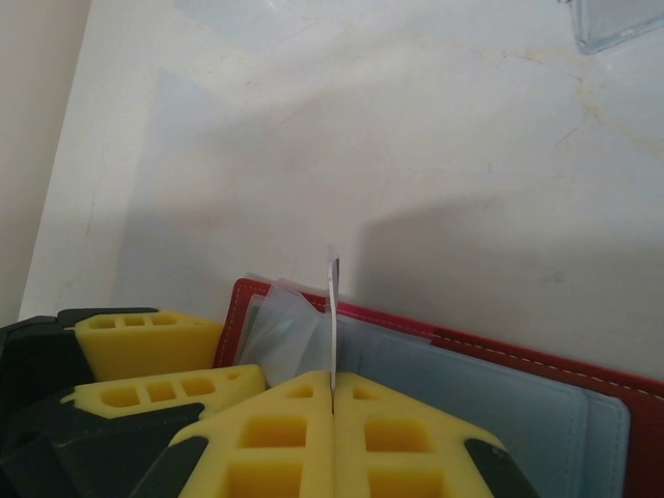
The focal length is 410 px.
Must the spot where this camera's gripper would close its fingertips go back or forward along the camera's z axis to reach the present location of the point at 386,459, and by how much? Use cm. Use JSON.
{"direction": "back", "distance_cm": 3.4}

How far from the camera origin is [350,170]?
15.8 centimetres

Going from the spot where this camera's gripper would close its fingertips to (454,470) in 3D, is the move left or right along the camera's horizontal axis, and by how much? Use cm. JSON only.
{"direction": "right", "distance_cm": 1.6}

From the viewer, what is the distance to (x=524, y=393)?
99 mm

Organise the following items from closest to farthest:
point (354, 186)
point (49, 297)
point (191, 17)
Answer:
point (354, 186) → point (191, 17) → point (49, 297)

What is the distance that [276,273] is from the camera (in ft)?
0.58

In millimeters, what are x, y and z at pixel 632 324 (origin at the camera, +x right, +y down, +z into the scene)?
(67, 17, 89)

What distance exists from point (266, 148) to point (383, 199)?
0.265 ft

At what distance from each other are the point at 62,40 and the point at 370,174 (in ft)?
2.02

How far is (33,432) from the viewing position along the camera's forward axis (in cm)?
10.4

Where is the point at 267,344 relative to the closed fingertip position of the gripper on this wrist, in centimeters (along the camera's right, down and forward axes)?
(-2.6, 0.5, 6.9)

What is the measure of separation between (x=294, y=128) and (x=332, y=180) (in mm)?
40

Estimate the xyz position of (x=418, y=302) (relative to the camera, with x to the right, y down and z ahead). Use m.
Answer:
(0.028, 0.017, 0.127)

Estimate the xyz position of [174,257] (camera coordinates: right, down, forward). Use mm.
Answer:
(-93, 5, 243)

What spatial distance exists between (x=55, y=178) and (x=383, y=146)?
504mm

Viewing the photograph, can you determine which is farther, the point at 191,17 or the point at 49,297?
the point at 49,297

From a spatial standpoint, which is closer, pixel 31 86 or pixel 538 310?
pixel 538 310

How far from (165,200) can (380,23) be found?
17.6cm

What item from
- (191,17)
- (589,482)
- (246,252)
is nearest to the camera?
(589,482)

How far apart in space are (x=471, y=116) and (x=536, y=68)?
0.02 m

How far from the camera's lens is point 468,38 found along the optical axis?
0.434 ft

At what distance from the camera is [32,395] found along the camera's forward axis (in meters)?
0.14

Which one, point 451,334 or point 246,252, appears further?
point 246,252

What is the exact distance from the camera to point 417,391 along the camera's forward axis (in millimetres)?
119

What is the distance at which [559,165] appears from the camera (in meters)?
0.11

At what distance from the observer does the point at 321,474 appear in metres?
0.06

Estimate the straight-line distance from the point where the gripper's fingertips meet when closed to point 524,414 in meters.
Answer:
0.05
